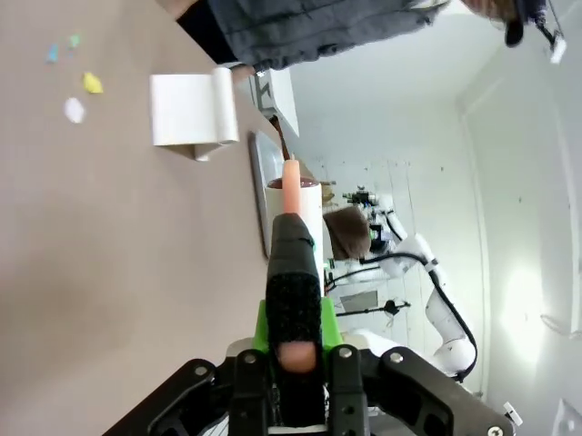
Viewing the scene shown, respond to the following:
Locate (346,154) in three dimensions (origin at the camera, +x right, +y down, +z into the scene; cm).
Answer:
(65.0, -105.6, 419.4)

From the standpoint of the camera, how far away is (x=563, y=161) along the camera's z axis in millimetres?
1808

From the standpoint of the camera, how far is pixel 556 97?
170.0cm

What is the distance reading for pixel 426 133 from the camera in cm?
387.6

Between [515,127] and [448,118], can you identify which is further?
[448,118]

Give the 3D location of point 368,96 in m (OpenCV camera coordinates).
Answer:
(0.884, -1.717, 3.764)

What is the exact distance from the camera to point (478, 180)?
140.59 inches

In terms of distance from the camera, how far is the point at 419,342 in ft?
12.506

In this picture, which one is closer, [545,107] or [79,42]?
[79,42]

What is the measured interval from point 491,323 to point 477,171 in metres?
1.901

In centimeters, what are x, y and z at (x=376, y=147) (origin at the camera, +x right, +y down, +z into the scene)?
(103.1, -113.6, 407.3)

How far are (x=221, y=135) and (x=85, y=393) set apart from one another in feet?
1.126

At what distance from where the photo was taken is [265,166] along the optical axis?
937 millimetres

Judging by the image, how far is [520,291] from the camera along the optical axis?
2732 millimetres

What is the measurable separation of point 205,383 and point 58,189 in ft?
0.766

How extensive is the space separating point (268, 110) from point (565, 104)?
2.052 meters

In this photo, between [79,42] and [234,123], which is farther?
[234,123]

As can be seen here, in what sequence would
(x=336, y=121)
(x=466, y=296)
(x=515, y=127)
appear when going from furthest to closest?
(x=336, y=121), (x=466, y=296), (x=515, y=127)

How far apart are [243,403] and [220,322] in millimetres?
457

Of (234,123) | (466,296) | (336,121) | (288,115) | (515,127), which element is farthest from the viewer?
(336,121)

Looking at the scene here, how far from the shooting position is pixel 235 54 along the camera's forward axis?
0.783 metres

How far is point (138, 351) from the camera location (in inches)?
11.94

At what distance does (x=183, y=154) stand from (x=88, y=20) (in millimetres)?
249
